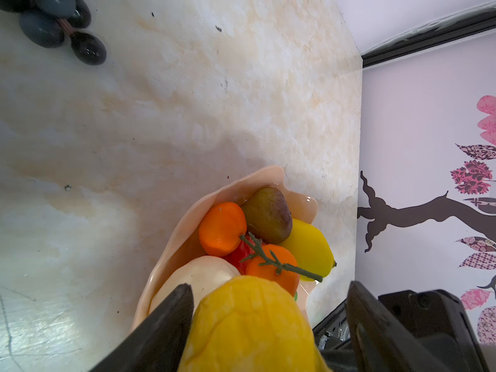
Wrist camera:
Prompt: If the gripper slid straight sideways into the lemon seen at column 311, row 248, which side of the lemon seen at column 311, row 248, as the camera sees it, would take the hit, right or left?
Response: left

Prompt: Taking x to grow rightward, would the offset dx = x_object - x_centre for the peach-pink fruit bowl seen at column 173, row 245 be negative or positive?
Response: negative

